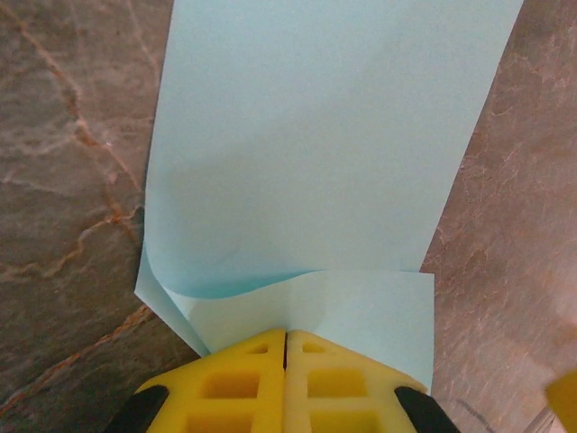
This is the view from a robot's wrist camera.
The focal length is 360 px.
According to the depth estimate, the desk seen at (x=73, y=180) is 2.0 inches from the camera.
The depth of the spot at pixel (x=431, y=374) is 6.3 inches.
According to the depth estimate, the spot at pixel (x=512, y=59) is 4.9 inches from the camera.
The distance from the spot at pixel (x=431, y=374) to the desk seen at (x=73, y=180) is 6.5 inches.
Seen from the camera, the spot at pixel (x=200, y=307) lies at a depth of 2.9 inches.
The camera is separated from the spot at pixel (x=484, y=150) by 5.2 inches.
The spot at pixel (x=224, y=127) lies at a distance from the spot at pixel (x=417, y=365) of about 5.2 inches.
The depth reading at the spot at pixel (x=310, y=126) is 3.0 inches.
